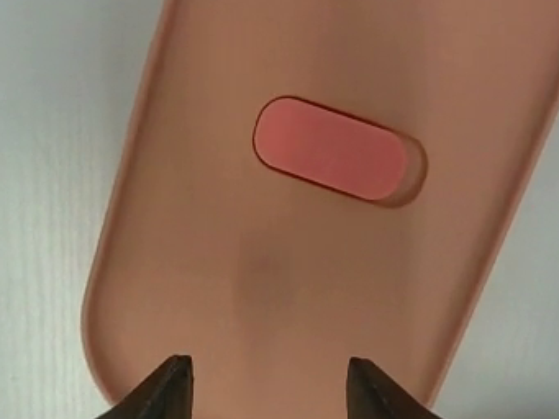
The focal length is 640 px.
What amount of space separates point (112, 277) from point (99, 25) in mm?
85

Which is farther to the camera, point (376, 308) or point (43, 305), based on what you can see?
point (43, 305)

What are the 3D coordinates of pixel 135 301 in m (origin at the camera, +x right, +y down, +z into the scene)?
(-0.040, 0.026, 0.178)

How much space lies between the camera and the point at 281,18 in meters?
0.17

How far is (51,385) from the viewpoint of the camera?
0.23 meters

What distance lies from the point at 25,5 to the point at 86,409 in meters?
0.14

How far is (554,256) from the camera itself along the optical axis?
22.6 centimetres

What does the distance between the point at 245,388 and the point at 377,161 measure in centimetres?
7.4

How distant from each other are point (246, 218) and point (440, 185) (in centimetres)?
5.2

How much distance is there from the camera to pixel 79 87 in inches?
8.44

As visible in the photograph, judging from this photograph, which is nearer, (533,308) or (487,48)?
(487,48)

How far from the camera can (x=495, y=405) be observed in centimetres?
23.6

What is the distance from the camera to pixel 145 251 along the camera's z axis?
0.577 feet

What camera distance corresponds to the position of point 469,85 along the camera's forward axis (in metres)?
0.17

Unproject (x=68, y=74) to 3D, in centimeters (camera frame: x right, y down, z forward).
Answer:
(-6.9, -4.3, 21.4)

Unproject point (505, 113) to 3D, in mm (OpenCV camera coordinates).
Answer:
(58, -24, 169)

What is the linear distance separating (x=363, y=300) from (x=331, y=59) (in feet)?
0.21

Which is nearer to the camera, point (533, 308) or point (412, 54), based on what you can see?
point (412, 54)

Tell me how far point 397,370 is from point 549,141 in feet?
0.32

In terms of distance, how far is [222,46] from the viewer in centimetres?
16.7

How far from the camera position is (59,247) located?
22.4 cm
